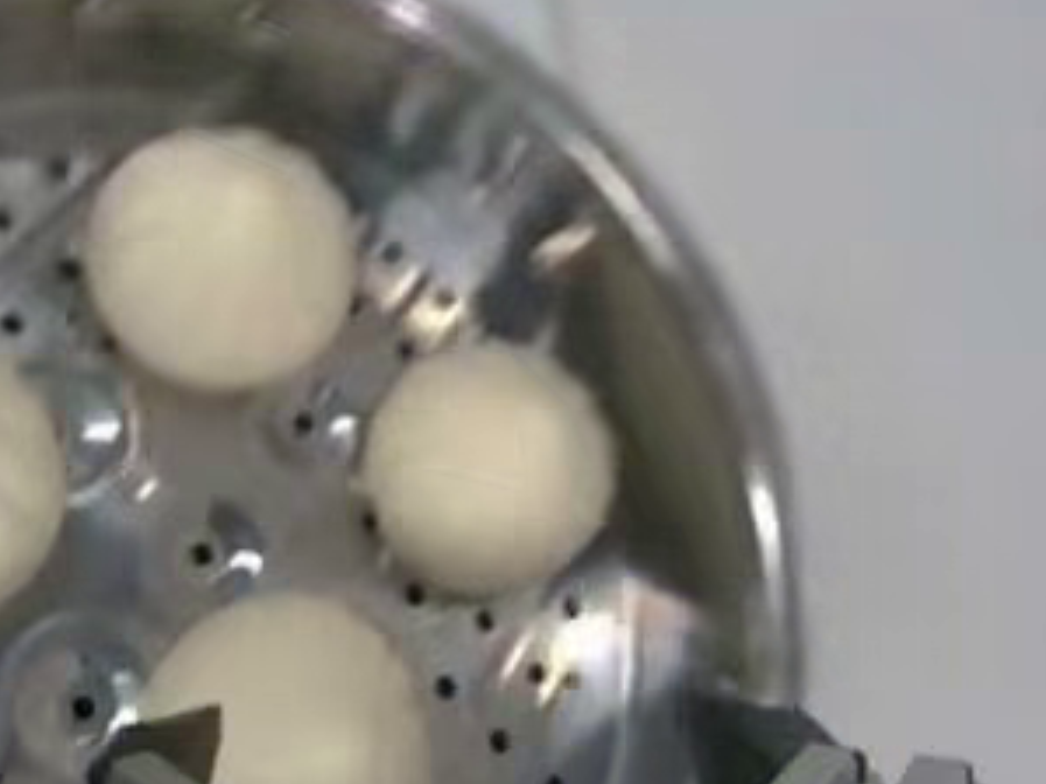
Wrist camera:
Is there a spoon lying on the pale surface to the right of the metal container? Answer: No, that surface is empty apart from the gripper parts at the bottom edge.
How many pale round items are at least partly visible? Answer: Four pale round items are at least partly visible.
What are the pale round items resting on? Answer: They are resting on a shiny metal surface with small holes in it.
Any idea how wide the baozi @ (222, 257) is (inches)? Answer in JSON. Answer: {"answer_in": 2.9}
